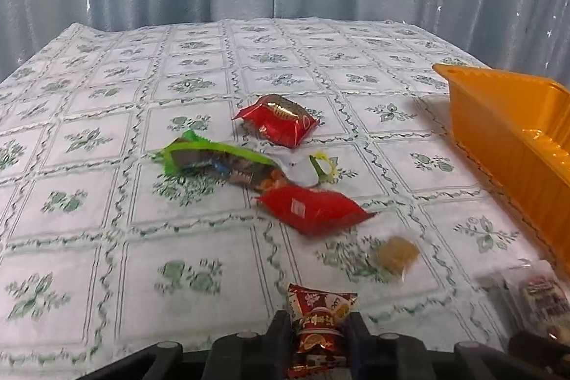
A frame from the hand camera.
- Suppose the green-edged wrapper and the small red-brown snack packet at (320, 328) switched positions. On which side of the small red-brown snack packet at (320, 328) would the green-edged wrapper then be, left or right?
- Right
- If a push sent the tan candy at (395, 255) sliding away from the green-edged wrapper, which direction would it head from the camera's viewpoint, left or right?
- Right
- To slide the tray at (549, 186) away from the centre of the photo, which side of it should you push on, left or right?
- Left
- A scan reads the image's pixels row by row starting from the top. Which does it reach first, the tan candy at (395, 255) or the green-edged wrapper?
- The green-edged wrapper
- Were the tan candy at (395, 255) exchanged with an item placed at the very middle of the picture, in which direction, left or right, would the item be carried?
- Right
- Would a depth camera at this viewpoint give the small red-brown snack packet at (320, 328) a lesser depth reading than the tan candy at (395, 255)?
- Yes
